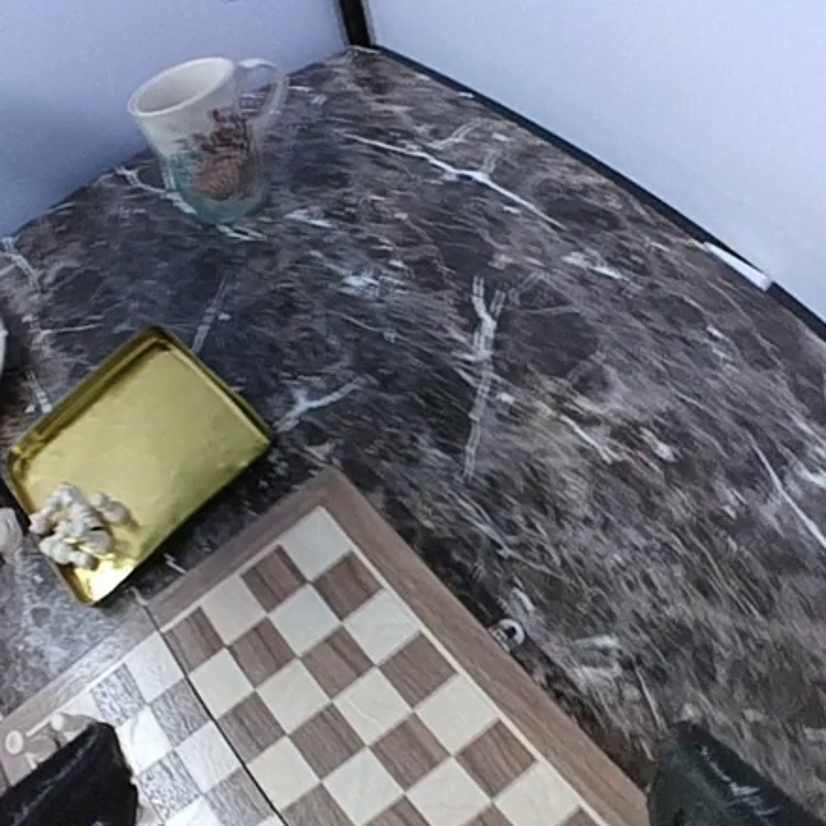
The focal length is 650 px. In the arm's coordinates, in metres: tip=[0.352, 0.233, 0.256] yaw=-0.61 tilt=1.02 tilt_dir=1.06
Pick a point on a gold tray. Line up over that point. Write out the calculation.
Gold tray: at (153, 431)
Going straight down, the gripper lands at: (468, 791)
Gap right in the image ≈ -0.218 m
Gap up in the image ≈ 0.242 m
Image right, in the arm's axes = (cos(yaw), sin(yaw)) = (cos(-0.61), sin(-0.61)) = (0.820, -0.573)
Image up, in the arm's axes = (-sin(yaw), cos(yaw)) = (0.573, 0.820)
Move = gap right × image right + gap up × image up = -0.218 × (0.820, -0.573) + 0.242 × (0.573, 0.820) = (-0.040, 0.323) m
New position = tip + move = (0.352, 0.233) + (-0.040, 0.323) = (0.312, 0.556) m
Length of the move = √((-0.040)² + 0.323²) = 0.325 m
Lined up before the move (within 0.02 m)? 0.325 ≥ 0.02, so no
